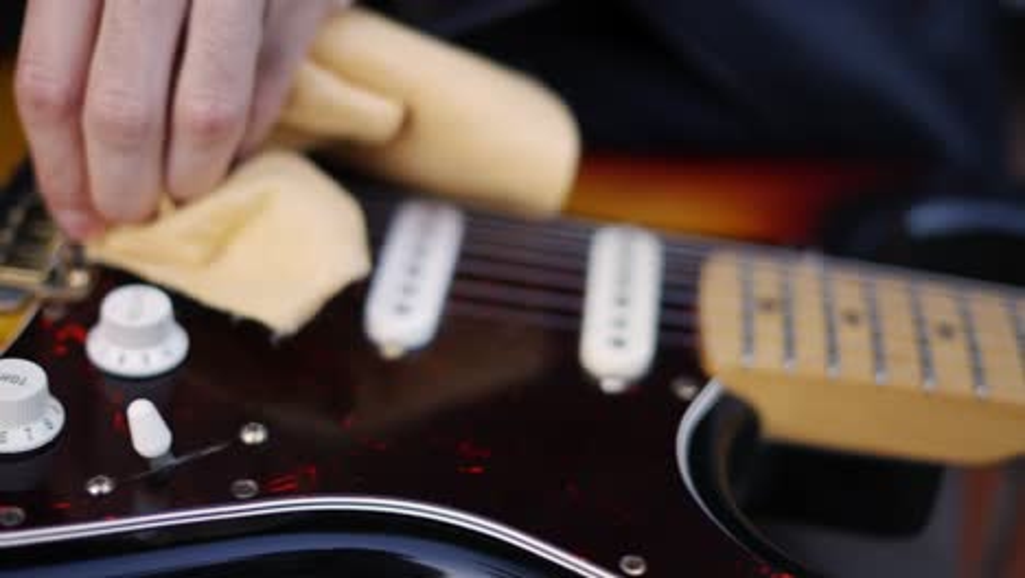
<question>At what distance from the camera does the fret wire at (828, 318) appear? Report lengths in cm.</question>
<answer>97.5 cm</answer>
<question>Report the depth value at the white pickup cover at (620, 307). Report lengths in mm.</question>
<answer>958 mm</answer>
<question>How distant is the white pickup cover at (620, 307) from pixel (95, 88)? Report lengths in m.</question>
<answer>0.254 m</answer>
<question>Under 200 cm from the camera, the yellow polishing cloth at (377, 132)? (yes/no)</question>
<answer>yes</answer>
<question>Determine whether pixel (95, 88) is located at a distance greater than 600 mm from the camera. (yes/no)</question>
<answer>yes</answer>
